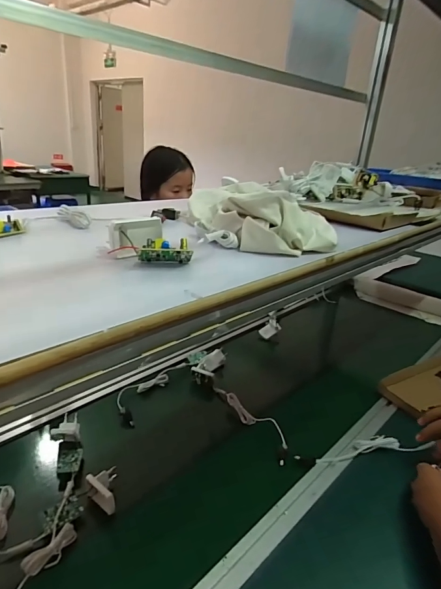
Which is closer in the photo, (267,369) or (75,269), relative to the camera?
(75,269)

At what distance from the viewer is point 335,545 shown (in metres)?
0.54

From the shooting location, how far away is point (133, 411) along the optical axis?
76.0 cm

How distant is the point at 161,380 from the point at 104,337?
612mm

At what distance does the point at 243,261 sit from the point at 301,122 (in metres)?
1.45

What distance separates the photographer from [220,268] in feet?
1.32

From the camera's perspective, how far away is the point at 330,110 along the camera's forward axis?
4.705ft

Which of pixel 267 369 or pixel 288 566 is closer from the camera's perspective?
pixel 288 566

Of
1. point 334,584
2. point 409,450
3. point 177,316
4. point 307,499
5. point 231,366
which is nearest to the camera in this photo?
point 177,316

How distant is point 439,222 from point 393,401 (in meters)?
0.40

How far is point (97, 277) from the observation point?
355 millimetres

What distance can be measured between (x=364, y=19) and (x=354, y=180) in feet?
2.89

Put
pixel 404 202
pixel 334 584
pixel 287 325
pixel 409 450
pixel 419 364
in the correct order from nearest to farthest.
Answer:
1. pixel 334 584
2. pixel 409 450
3. pixel 404 202
4. pixel 419 364
5. pixel 287 325

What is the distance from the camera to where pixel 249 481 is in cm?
67.7

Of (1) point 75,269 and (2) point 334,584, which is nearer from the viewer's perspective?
(1) point 75,269

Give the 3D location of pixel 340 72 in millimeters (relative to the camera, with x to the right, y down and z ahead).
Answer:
(371, -689, 1187)

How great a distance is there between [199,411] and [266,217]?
1.654ft

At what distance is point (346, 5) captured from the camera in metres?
1.15

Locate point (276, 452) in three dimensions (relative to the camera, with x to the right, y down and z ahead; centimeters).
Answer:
(10.2, 28.5, 69.0)

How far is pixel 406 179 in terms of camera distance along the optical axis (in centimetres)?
107.5

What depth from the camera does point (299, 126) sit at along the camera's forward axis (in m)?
1.67

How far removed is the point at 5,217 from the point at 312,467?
0.61m

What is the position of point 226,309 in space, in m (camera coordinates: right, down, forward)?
(0.006, 0.014, 0.355)
